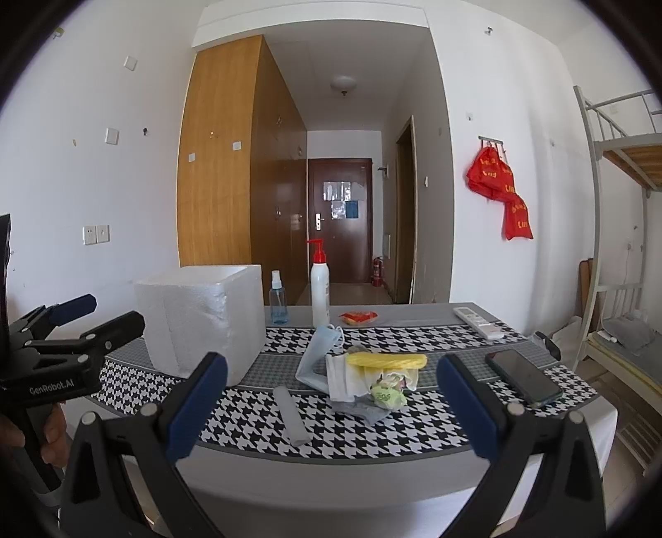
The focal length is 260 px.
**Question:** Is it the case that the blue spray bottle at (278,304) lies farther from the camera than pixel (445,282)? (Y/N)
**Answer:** N

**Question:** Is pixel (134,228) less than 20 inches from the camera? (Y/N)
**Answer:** N

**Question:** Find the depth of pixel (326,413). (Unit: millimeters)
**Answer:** That's 301 millimeters.

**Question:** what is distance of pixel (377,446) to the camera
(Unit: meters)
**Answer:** I'd say 0.239 meters.

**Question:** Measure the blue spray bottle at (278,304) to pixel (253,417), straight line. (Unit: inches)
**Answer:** That's roughly 13.2 inches.

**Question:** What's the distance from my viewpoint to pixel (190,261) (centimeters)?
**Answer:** Depth: 162.4 centimeters.

